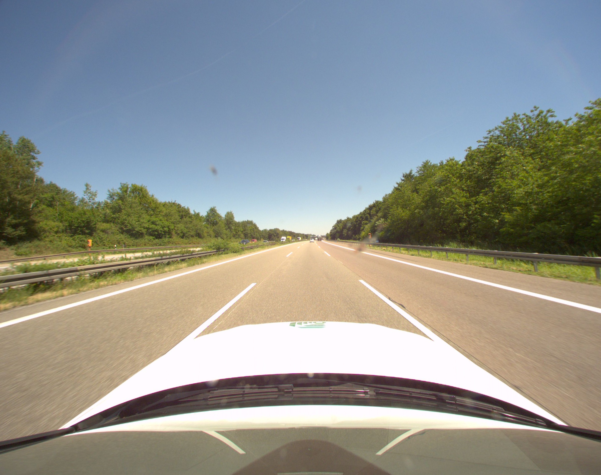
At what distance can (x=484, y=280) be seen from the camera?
7.63 meters

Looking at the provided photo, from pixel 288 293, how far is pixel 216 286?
8.33 ft

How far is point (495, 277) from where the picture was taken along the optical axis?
8135 millimetres

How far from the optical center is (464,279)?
313 inches

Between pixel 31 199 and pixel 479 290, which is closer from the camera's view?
pixel 479 290

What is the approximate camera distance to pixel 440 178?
78.3ft

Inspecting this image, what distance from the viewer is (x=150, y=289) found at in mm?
7038

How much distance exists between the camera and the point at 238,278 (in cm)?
885

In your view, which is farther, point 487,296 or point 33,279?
point 33,279

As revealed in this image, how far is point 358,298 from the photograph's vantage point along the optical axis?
5.63 m

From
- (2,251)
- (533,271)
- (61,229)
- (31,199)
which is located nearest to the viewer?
(533,271)

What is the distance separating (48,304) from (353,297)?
759 cm

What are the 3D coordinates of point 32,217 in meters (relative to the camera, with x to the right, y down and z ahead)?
(-31.88, -2.19, 26.36)

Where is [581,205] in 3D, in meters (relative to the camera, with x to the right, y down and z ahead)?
(14.67, -1.60, 11.92)

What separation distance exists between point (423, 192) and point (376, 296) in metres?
28.8

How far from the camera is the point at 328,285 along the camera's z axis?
23.5 feet

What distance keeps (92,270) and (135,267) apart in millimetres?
2341

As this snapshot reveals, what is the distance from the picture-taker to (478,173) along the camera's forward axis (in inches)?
822

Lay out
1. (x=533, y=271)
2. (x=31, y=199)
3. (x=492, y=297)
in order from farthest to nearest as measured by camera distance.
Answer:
1. (x=31, y=199)
2. (x=533, y=271)
3. (x=492, y=297)

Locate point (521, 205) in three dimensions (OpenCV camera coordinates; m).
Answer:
(16.27, -2.25, 16.89)

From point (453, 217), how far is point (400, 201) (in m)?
13.7

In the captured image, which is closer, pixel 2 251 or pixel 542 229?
pixel 542 229

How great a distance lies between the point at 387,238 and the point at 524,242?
28.4 m
